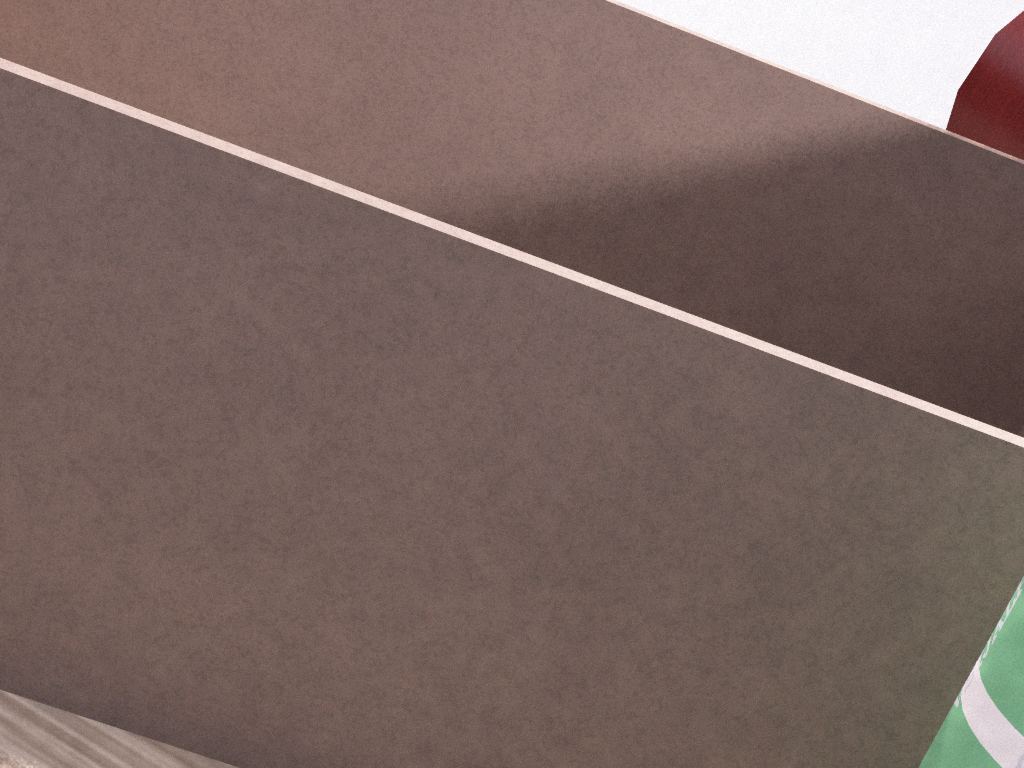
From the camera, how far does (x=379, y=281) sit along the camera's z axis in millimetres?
384

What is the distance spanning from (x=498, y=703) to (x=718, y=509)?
5.9 cm

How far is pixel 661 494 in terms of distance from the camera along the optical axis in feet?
1.317

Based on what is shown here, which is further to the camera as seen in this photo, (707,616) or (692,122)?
(692,122)

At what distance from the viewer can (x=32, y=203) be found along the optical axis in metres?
0.378

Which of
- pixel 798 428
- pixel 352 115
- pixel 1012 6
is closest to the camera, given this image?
pixel 798 428

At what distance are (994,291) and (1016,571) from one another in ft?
0.862

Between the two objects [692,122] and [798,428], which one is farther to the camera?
[692,122]

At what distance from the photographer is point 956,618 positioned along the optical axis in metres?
0.412

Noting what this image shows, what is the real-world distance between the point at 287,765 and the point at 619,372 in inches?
4.19

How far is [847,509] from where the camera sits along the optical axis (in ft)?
1.321

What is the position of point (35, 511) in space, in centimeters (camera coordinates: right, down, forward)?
(-9.0, 2.4, 40.2)

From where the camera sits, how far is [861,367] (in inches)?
26.26

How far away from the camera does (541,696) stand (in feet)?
1.373

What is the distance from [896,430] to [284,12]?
290 millimetres

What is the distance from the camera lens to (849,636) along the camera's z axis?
413mm

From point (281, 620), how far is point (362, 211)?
0.085 m

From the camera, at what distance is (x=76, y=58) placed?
62.8 cm

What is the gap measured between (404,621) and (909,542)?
9.8cm

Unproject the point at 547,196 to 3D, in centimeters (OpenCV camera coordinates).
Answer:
(1.1, -5.7, 64.5)

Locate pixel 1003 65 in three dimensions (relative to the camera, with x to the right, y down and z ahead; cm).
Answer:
(16.7, -10.8, 72.6)

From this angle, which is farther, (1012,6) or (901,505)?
(1012,6)

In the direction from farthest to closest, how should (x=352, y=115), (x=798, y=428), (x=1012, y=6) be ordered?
(x=1012, y=6), (x=352, y=115), (x=798, y=428)
